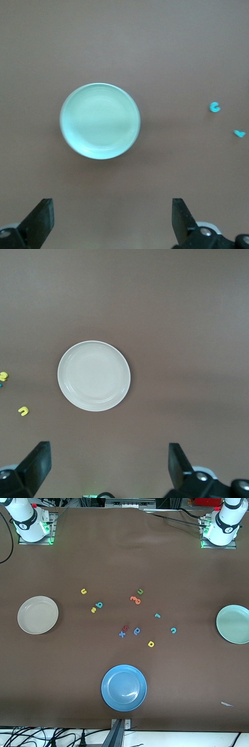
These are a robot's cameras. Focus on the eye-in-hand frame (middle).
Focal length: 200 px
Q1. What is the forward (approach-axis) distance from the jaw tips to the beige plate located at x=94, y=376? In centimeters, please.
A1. 40.5 cm from the fingertips.

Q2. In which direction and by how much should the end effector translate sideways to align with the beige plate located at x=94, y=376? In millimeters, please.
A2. It comes to 71 mm to the left.

